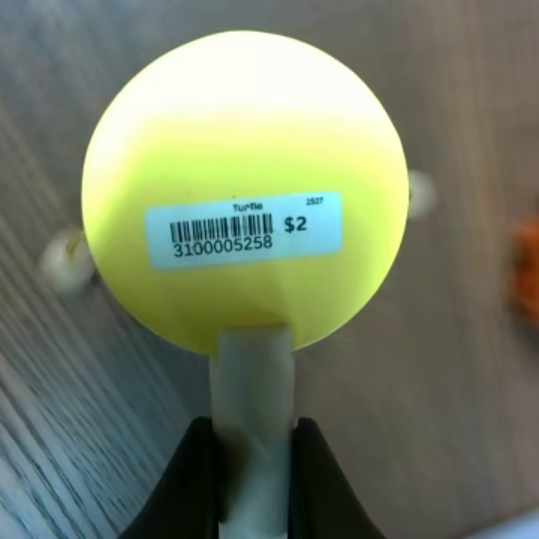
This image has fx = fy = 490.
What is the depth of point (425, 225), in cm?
13.0
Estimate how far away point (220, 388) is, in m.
0.083
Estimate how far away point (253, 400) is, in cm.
8.2
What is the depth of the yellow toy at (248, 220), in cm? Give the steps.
Real size: about 4.7 cm
Endpoints: (238, 31), (254, 327)
Apparent size = sqrt((254 - 238)^2 + (327 - 31)^2) = 296 px
Distance from the camera = focal length * real size / apparent size = 490 * 4.7 / 296 = 7.8 cm
